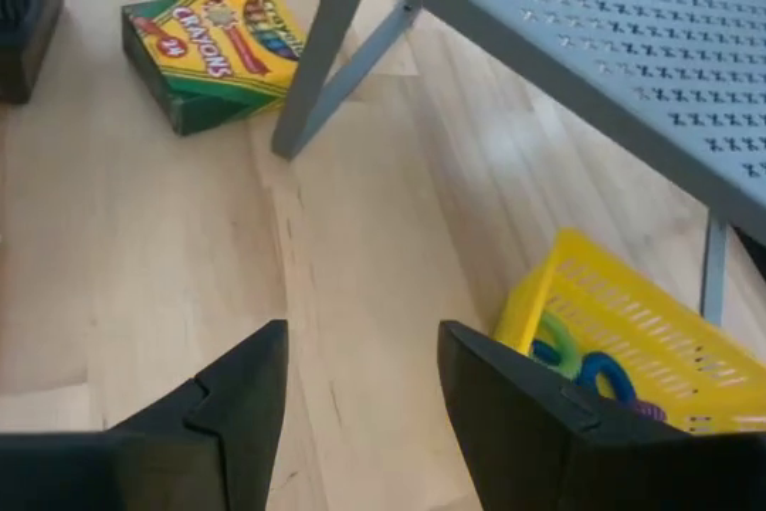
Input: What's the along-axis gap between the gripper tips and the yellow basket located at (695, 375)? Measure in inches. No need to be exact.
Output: Around 5 in forward.
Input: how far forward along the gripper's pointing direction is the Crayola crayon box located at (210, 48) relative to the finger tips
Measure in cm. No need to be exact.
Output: Around 18 cm forward.
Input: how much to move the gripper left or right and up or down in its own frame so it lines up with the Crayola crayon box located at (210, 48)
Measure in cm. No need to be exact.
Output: It's 8 cm to the left and 8 cm up in the gripper's frame.
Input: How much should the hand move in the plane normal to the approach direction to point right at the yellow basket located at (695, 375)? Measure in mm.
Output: To center the yellow basket located at (695, 375) on the tool axis, the gripper moves 198 mm to the right and 97 mm down.
